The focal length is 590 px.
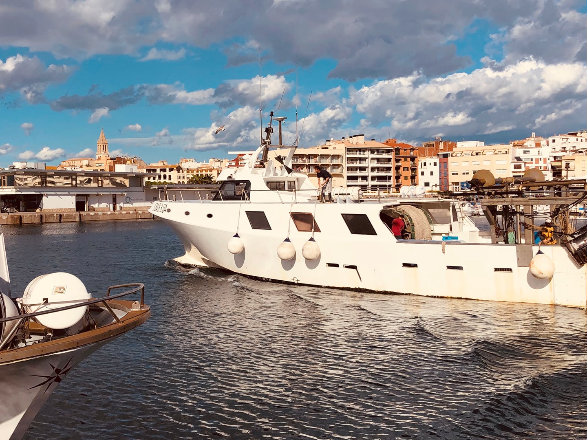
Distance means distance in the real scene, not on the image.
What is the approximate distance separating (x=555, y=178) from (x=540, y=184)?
11.6 ft

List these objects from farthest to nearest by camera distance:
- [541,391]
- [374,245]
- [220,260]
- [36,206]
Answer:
1. [36,206]
2. [220,260]
3. [374,245]
4. [541,391]

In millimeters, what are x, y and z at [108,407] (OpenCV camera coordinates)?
(-3429, 3480, 10804)

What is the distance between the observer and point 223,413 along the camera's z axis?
10599mm

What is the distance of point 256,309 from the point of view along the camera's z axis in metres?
19.2

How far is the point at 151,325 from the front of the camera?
1705cm

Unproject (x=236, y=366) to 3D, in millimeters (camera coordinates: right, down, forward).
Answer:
(-1282, 3276, 13216)

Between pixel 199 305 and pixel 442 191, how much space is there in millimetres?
10605

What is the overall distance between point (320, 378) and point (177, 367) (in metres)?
3.19

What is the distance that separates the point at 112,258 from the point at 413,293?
63.7 feet

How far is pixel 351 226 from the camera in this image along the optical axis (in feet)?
70.1

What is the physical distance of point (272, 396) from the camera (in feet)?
37.7

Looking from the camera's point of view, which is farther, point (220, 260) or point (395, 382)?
point (220, 260)

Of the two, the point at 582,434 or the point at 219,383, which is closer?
the point at 582,434

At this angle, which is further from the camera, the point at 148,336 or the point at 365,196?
the point at 365,196

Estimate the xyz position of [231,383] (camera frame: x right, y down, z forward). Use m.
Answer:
(-1.28, 3.36, 12.10)

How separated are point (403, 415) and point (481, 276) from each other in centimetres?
1028

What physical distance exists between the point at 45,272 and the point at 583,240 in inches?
890

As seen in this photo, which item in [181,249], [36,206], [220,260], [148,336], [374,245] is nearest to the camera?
[148,336]

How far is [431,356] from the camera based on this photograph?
560 inches

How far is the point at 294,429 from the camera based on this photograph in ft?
33.0

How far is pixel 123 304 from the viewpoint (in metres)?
9.26

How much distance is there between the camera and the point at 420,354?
14.4 meters
